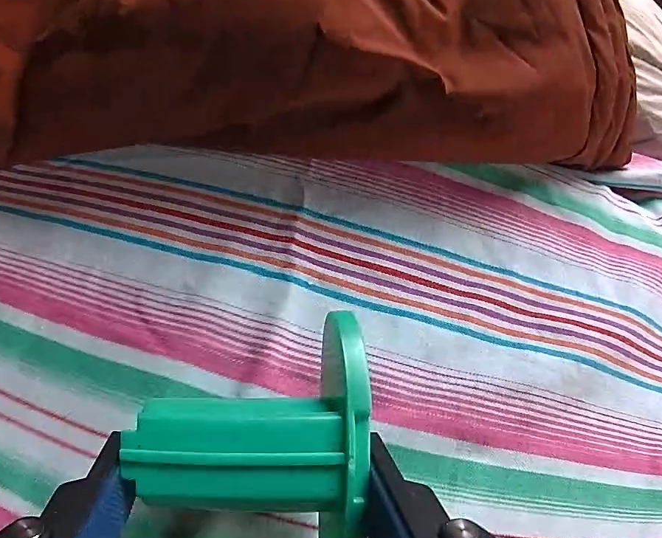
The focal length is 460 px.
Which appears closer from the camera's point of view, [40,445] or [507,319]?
[40,445]

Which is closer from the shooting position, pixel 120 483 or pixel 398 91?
pixel 120 483

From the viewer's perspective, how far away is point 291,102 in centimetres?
16.2

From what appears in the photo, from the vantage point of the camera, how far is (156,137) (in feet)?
0.562

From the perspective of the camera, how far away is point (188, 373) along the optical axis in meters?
0.143

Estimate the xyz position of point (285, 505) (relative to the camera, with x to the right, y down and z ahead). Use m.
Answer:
(-0.009, 0.054, 0.095)

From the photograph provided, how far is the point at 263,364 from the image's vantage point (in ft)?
0.486

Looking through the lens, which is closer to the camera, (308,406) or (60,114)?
(308,406)

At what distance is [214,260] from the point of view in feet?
0.533

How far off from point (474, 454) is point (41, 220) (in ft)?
0.629

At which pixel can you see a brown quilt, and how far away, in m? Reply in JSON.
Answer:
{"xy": [254, 12], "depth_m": 0.143}

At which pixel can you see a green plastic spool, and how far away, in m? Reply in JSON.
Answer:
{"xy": [239, 447], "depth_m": 0.094}

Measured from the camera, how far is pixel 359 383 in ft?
0.329

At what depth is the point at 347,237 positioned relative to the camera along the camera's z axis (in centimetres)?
17.6

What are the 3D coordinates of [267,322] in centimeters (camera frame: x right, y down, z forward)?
(-2.2, 1.8, 15.5)

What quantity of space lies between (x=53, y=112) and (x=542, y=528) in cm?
25.1

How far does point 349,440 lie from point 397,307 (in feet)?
0.253

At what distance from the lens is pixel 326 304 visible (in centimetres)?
16.2

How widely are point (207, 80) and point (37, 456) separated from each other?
0.482 feet
